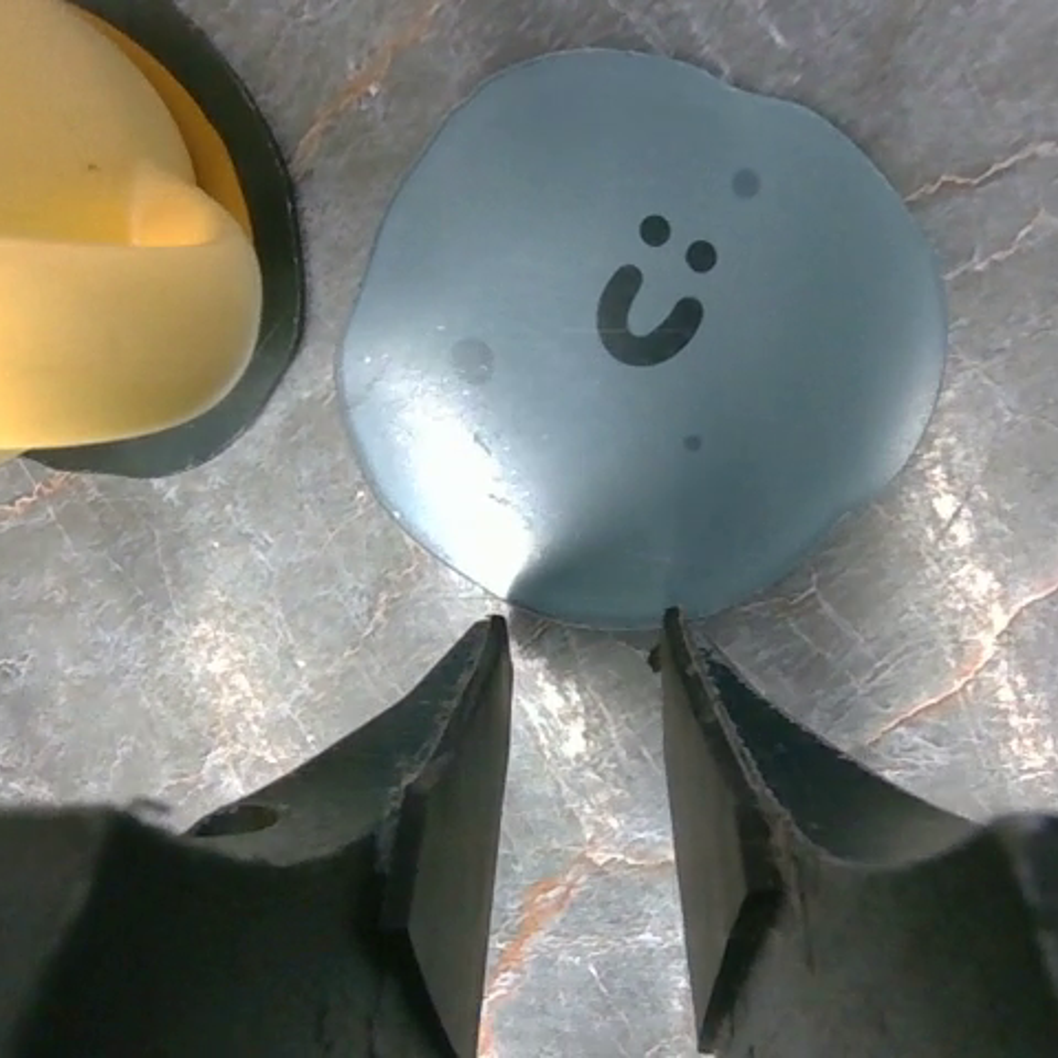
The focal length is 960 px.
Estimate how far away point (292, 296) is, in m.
0.15
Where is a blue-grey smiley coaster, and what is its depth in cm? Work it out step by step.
Location: (642, 353)
Edges: (374, 253), (911, 447)
Apparent size = √((911 − 374)² + (447 − 253)²) = 571 px
Actual size ≈ 8.4 cm
Distance = focal length × actual size / apparent size = 960 × 8.4 / 571 = 14.1 cm
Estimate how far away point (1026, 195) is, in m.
0.12
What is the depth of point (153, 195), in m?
0.12
